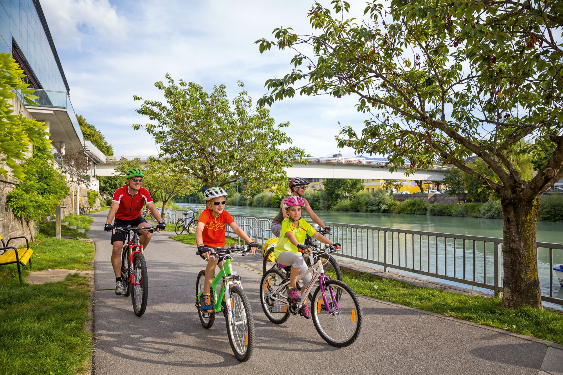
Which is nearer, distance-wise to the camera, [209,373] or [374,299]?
[209,373]

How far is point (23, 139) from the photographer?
12.8 feet

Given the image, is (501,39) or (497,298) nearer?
(501,39)

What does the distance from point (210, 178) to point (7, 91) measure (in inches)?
424

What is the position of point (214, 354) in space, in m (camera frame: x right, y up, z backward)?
(-0.64, -1.60, -3.59)

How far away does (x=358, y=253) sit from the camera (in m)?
8.89

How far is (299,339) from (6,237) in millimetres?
8881

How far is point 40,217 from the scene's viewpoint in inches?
443

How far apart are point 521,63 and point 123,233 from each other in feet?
18.6

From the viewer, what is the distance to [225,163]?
13.9 m

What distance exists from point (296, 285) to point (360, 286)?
275cm

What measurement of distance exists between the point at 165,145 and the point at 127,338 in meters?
11.3

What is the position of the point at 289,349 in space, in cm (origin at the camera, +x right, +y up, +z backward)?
(8, -161, -374)

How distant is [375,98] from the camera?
19.5 ft

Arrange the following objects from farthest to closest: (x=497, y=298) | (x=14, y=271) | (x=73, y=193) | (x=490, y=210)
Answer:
(x=490, y=210)
(x=73, y=193)
(x=14, y=271)
(x=497, y=298)

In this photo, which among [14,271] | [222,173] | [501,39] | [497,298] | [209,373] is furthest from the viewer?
[222,173]

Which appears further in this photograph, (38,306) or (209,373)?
(38,306)

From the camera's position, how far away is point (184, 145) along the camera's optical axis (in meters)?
14.2

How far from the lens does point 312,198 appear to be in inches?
2736

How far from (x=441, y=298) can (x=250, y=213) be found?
109 feet

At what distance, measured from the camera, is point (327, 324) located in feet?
12.7

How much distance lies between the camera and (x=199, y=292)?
14.7 ft

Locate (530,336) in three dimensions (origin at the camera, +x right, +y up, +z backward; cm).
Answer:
(267, -160, -404)
